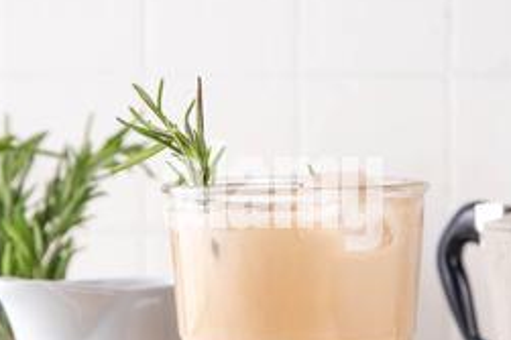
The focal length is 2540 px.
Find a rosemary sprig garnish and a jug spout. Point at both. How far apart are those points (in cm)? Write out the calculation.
Rosemary sprig garnish: at (174, 137), depth ≈ 79.8 cm
Jug spout: at (45, 318), depth ≈ 87.1 cm
Offset in the image plane ≈ 7.6 cm
Depth offset = 87.1 - 79.8 = 7.3 cm
Distance = √(offset in the image plane² + depth offset²) = √(7.6² + 7.3²) = 10.5 cm
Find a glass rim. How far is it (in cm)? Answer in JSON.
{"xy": [292, 188], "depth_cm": 77.3}
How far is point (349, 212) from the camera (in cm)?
77.5
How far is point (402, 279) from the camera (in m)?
0.79
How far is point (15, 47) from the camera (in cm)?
112.8
